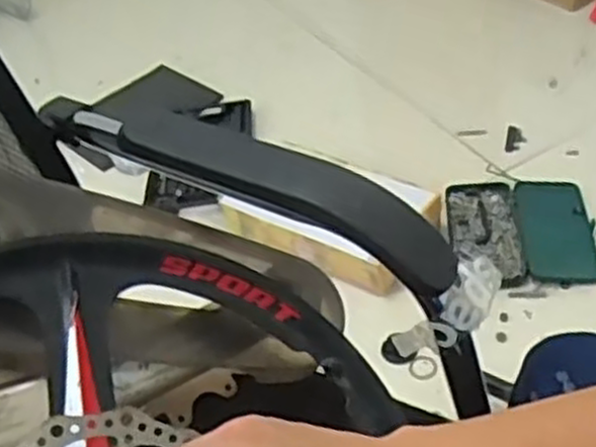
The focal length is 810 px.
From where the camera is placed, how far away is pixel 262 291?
1.834 ft

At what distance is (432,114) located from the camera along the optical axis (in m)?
1.671

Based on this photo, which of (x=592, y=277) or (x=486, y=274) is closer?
(x=486, y=274)

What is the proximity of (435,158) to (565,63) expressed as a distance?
38.4 cm

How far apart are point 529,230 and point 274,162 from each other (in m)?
0.928

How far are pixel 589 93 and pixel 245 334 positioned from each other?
1250mm

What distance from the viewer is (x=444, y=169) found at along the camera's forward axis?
5.353 ft

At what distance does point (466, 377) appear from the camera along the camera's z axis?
594mm

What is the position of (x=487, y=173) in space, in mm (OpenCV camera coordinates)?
(365, -97, 1551)

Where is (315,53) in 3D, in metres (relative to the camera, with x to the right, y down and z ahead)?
(0.039, -0.387, 1.835)

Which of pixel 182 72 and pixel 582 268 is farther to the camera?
pixel 182 72

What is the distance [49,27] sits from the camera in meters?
2.202

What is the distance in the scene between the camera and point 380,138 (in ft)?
5.460

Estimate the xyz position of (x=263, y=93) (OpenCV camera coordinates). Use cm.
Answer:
(-7.6, -28.8, 179.3)

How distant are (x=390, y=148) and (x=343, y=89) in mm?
175

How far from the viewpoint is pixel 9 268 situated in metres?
0.522

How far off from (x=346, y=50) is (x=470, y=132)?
377mm

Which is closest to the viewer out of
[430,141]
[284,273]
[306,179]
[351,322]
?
[306,179]

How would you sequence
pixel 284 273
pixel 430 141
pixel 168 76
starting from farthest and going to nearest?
pixel 168 76 > pixel 430 141 > pixel 284 273

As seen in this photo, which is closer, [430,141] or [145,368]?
[145,368]

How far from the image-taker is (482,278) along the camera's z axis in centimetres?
55.7

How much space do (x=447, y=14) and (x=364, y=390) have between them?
5.100 ft

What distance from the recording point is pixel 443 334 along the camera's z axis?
1.823ft
